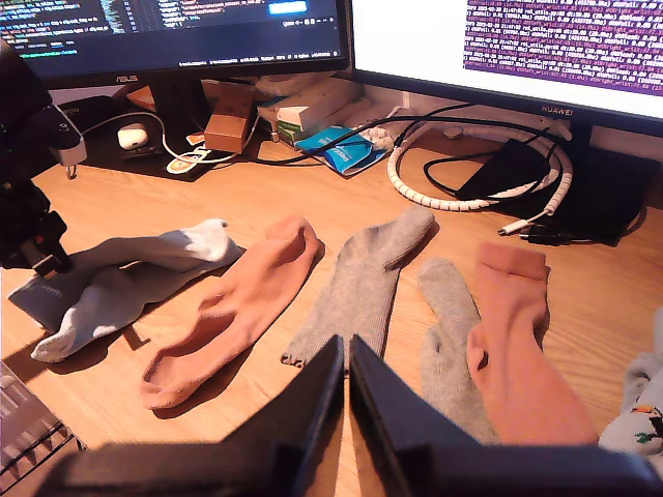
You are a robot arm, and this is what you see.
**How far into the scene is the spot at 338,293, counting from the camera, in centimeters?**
46.7 centimeters

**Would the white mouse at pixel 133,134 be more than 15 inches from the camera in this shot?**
yes

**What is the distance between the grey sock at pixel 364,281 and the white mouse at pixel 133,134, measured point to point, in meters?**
0.515 meters

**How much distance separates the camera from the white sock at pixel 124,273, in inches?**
20.2 inches

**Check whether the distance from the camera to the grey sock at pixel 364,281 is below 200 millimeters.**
no

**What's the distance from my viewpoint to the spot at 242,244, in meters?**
0.561 meters

